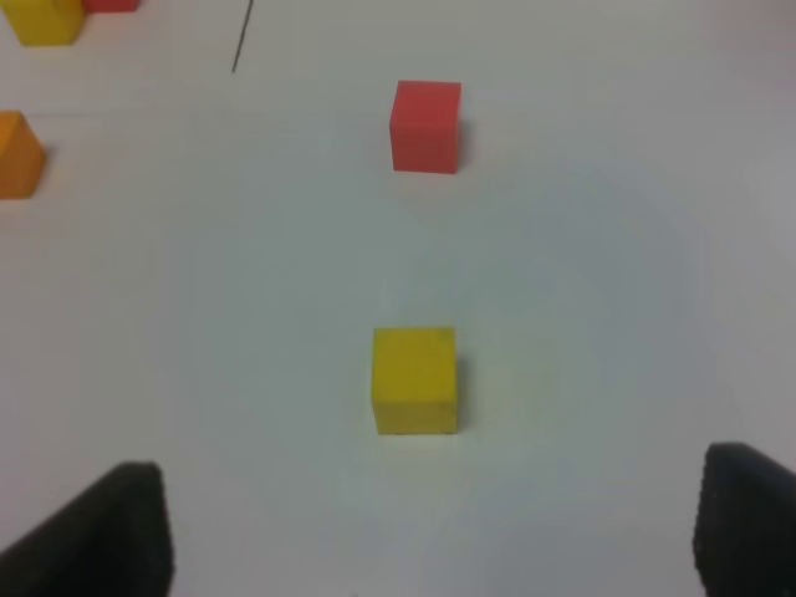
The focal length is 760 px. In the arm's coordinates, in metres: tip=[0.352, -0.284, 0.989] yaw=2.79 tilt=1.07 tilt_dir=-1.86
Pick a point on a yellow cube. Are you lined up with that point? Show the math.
Yellow cube: at (413, 379)
Going straight down, the gripper lands: below the image
Offset right in the image ≈ -0.009 m
Offset up in the image ≈ 0.138 m
Image right, in the arm's axes = (cos(yaw), sin(yaw)) = (cos(2.79), sin(2.79)) = (-0.939, 0.344)
Image up, in the arm's axes = (-sin(yaw), cos(yaw)) = (-0.344, -0.939)
Move = offset right · image right + offset up · image up = -0.009 · (-0.939, 0.344) + 0.138 · (-0.344, -0.939) = (-0.039, -0.133) m
New position = tip + move = (0.352, -0.284) + (-0.039, -0.133) = (0.313, -0.417) m
Length of the move = √((-0.039)² + (-0.133)²) = 0.139 m
Lined up (within 0.02 m)? 0.139 ≥ 0.02, so no
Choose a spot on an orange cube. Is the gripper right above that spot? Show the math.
Orange cube: at (15, 154)
Going straight down, the gripper lands: below the image
Offset right in the image ≈ -0.251 m
Offset up in the image ≈ 0.317 m
Image right, in the arm's axes = (cos(yaw), sin(yaw)) = (cos(2.79), sin(2.79)) = (-0.939, 0.344)
Image up, in the arm's axes = (-sin(yaw), cos(yaw)) = (-0.344, -0.939)
Move = offset right · image right + offset up · image up = -0.251 · (-0.939, 0.344) + 0.317 · (-0.344, -0.939) = (0.127, -0.384) m
New position = tip + move = (0.352, -0.284) + (0.127, -0.384) = (0.479, -0.668) m
Length of the move = √(0.127² + (-0.384)²) = 0.404 m
Lined up (within 0.02 m)? 0.404 ≥ 0.02, so no
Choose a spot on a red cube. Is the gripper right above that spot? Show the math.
Red cube: at (425, 124)
Going straight down, the gripper lands: below the image
Offset right in the image ≈ 0.004 m
Offset up in the image ≈ 0.315 m
Image right, in the arm's axes = (cos(yaw), sin(yaw)) = (cos(2.79), sin(2.79)) = (-0.939, 0.344)
Image up, in the arm's axes = (-sin(yaw), cos(yaw)) = (-0.344, -0.939)
Move = offset right · image right + offset up · image up = 0.004 · (-0.939, 0.344) + 0.315 · (-0.344, -0.939) = (-0.112, -0.294) m
New position = tip + move = (0.352, -0.284) + (-0.112, -0.294) = (0.240, -0.578) m
Length of the move = √((-0.112)² + (-0.294)²) = 0.315 m
Lined up (within 0.02 m)? 0.315 ≥ 0.02, so no
